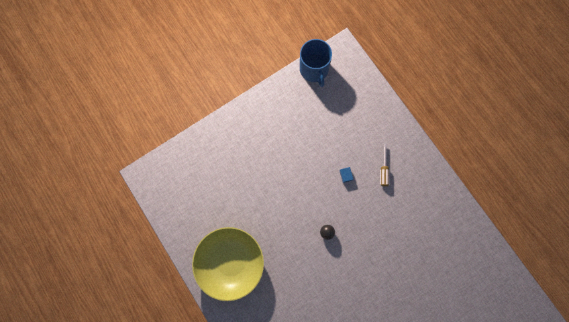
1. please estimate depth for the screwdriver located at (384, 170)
Approximately 1.182 m
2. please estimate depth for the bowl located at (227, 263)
Approximately 1.164 m
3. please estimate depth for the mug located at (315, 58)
Approximately 1.267 m
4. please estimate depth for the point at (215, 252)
Approximately 1.169 m
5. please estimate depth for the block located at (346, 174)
Approximately 1.185 m
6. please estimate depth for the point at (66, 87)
Approximately 2.257 m
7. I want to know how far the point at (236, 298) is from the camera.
Approximately 1.095 m
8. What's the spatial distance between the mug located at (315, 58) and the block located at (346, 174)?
Approximately 0.375 m
